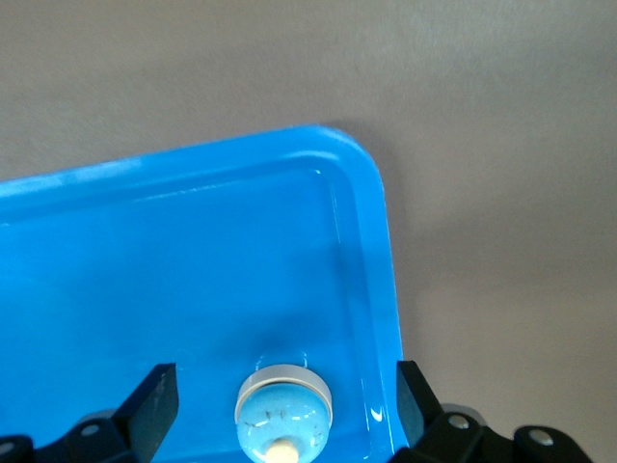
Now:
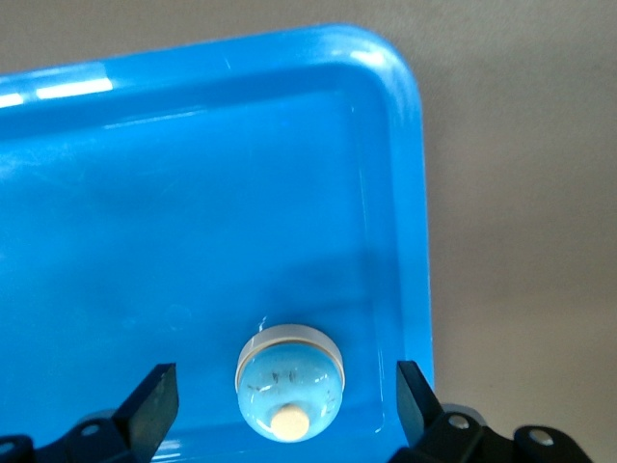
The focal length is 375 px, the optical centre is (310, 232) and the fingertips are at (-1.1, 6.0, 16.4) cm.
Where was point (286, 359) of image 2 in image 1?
[277, 398]
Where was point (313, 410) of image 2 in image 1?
[302, 444]
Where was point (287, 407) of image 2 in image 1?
[279, 441]
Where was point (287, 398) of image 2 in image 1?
[279, 433]
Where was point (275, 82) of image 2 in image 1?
[264, 168]
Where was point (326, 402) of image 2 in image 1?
[314, 436]
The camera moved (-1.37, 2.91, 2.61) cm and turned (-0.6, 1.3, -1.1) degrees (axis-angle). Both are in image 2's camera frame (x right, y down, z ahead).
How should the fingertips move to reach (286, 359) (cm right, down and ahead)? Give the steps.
Same point in image 1: (277, 398)
Lens distortion: small
Corrected for the turn = (277, 398) rotated by (0.6, -1.3, 1.1) degrees = (265, 393)
Parallax in y = 393 - 359 = 34 px
Pixels from centre = 393 - 232 = 161 px
Depth = (focal length × move down - pixels from centre × move ahead) / parallax = (375 × 2.91 - 161 × 2.61) / 34 = (1091.25 - 420.21) / 34 = 671.04 / 34 = 19.7 cm
Right of the camera = (x - centre x) × depth / focal length = (286 - 310) × 19.7 / 375 = -1.3 cm
Down from the camera = (y - centre y) × depth / focal length = (359 - 232) × 19.7 / 375 = 6.7 cm
Offset = (right, down, depth) - fingertips = (-1.3, 6.7, 19.7) - (-1.1, 6.0, 16.4) = (-0.2, 0.7, 3.3) cm
Between the fingers? no
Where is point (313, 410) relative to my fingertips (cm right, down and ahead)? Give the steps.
Same point in image 1: (302, 444)
Lens distortion: small
Corrected for the turn = (302, 444) rotated by (0.6, -1.3, 1.1) degrees = (290, 439)
Parallax in y = 439 - 410 = 29 px
Pixels from centre = 439 - 232 = 207 px
Depth = (focal length × move down - pixels from centre × move ahead) / parallax = (375 × 2.91 - 207 × 2.61) / 29 = (1091.25 - 540.27) / 29 = 550.98 / 29 = 19.0 cm
Right of the camera = (x - centre x) × depth / focal length = (313 - 310) × 19.0 / 375 = 0.2 cm
Down from the camera = (y - centre y) × depth / focal length = (410 - 232) × 19.0 / 375 = 9.0 cm
Offset = (right, down, depth) - fingertips = (0.2, 9.0, 19.0) - (-1.1, 6.0, 16.4) = (1.3, 3.0, 2.6) cm
Between the fingers? no
